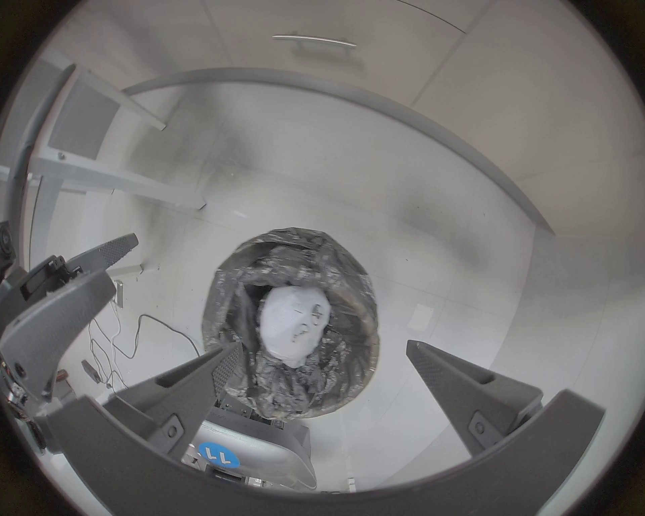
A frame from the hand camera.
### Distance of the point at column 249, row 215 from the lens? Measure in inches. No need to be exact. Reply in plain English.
The point at column 249, row 215 sits 17 in from the camera.

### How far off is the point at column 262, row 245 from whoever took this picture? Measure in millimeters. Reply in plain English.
The z-distance from the camera to the point at column 262, row 245 is 189 mm.

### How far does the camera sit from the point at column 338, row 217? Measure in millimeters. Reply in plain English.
In camera coordinates, the point at column 338, row 217 has a depth of 428 mm.

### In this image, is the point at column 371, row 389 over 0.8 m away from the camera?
No.

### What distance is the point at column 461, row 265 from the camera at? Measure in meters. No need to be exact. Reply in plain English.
Along the camera's viewing axis, the point at column 461, row 265 is 0.45 m out.

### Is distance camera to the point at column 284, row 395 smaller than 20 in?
Yes.

